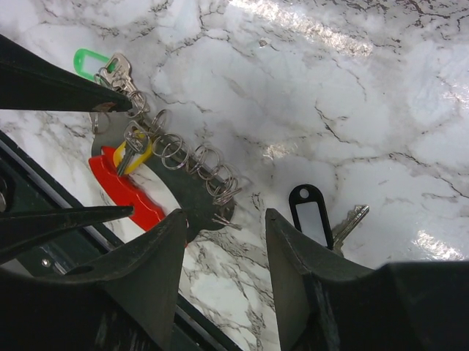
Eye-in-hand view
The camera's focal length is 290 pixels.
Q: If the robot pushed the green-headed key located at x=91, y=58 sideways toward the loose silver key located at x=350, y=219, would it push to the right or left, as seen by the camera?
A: right
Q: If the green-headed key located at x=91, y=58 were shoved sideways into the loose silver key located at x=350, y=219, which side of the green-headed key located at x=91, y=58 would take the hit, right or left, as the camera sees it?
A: right
